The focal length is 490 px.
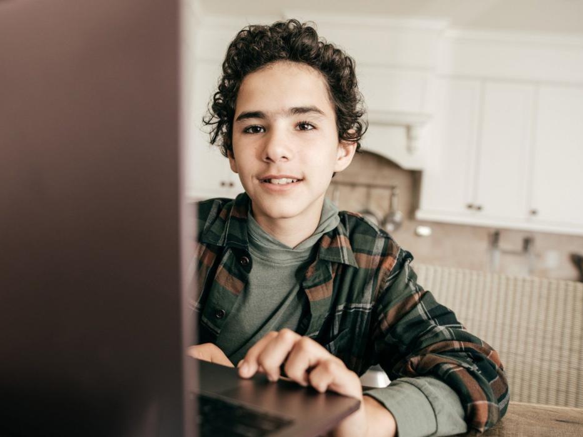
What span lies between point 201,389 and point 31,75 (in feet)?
0.97

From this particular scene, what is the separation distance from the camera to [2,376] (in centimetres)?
28

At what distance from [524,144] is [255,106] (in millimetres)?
2994

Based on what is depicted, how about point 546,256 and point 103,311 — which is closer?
point 103,311

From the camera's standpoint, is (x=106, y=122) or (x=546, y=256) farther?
(x=546, y=256)

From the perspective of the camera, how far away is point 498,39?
340cm

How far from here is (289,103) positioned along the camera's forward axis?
906 mm

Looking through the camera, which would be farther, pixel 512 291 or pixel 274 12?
pixel 274 12

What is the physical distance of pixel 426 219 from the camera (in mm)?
3494

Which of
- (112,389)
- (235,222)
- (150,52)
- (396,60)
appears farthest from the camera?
(396,60)

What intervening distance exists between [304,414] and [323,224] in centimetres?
61

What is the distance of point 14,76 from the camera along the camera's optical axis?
0.25 metres

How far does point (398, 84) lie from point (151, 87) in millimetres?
3279

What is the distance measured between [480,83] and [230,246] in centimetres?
305

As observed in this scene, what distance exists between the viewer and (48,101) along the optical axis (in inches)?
9.3

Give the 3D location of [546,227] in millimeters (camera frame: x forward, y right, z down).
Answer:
(3307, 1722, 63)

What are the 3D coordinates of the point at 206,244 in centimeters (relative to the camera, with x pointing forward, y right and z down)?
(95, -17, 5)

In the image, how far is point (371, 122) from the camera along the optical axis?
10.9ft

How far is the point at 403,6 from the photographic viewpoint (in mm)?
3125

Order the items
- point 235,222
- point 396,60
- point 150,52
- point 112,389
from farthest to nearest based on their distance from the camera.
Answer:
point 396,60 → point 235,222 → point 112,389 → point 150,52

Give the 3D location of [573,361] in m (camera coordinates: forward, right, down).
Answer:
(0.98, 0.57, 0.29)

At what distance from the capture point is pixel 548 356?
1.01m

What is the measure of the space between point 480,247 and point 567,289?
269cm
